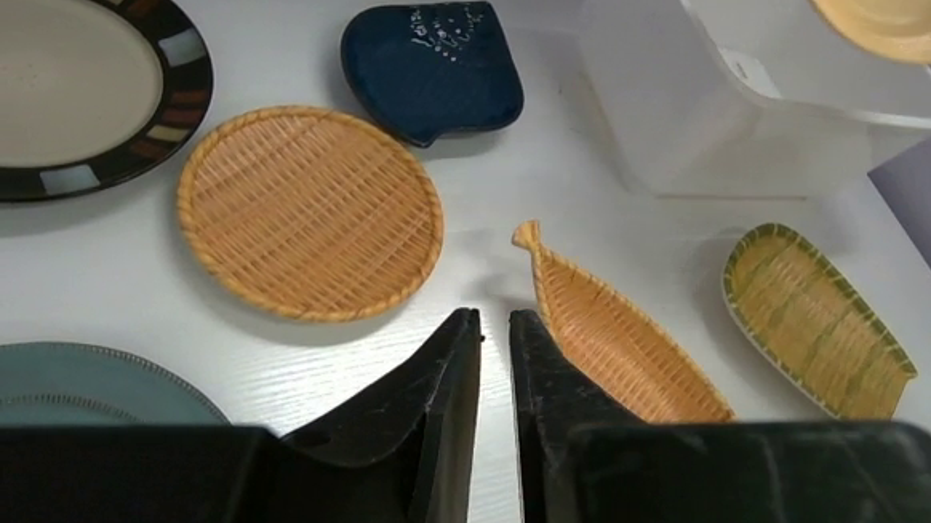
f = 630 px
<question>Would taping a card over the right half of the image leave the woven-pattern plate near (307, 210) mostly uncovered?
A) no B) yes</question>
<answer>B)</answer>
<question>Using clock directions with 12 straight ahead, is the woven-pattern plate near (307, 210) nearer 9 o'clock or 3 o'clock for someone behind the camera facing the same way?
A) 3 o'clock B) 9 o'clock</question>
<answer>B)</answer>
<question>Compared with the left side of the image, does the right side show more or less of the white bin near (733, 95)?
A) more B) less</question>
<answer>A)</answer>
